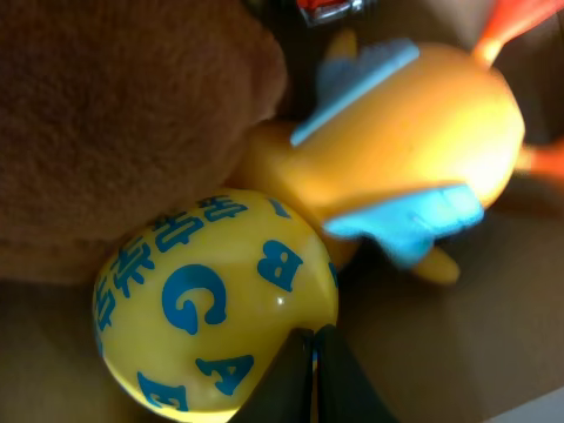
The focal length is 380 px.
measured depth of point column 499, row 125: 93 mm
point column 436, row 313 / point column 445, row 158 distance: 46 mm
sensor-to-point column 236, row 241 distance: 92 mm
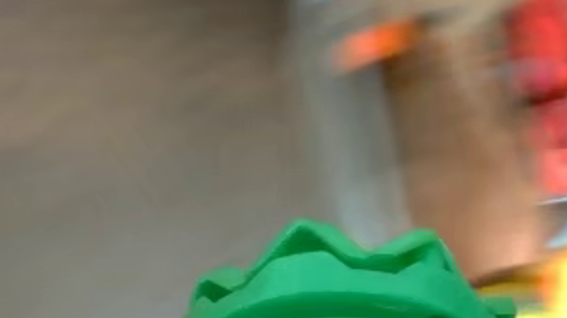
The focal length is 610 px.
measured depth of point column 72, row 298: 289 mm
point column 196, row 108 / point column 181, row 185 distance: 38 mm
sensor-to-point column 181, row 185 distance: 298 mm
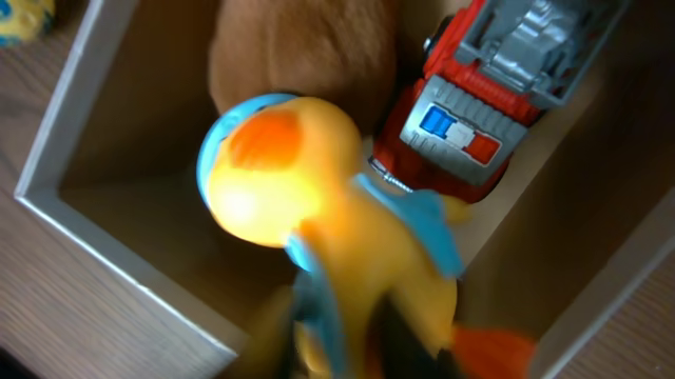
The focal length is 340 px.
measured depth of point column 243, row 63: 125 mm
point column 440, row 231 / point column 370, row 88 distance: 64 mm
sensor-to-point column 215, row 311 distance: 138 mm
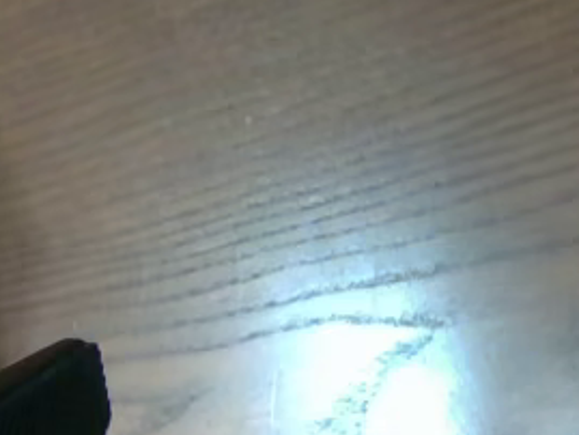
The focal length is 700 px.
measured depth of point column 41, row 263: 253 mm
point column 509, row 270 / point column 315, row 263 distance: 62 mm
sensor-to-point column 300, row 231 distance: 228 mm
